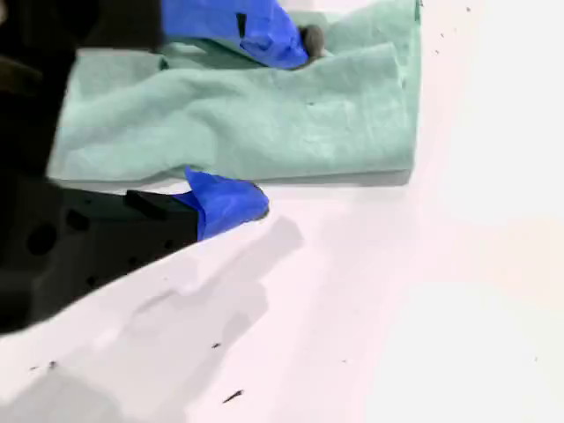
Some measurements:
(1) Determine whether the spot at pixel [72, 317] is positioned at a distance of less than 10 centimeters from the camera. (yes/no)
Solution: No.
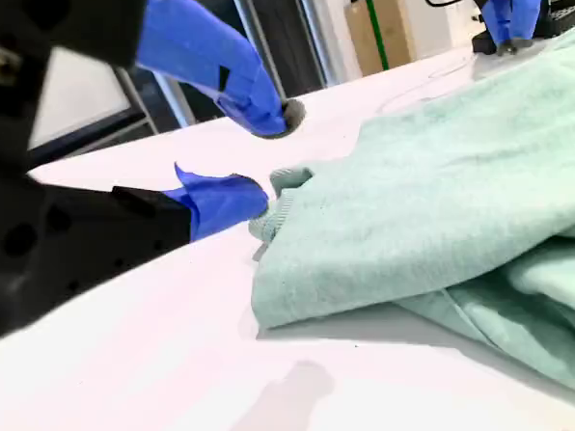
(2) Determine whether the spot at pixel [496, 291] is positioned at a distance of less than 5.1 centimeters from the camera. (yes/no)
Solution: No.
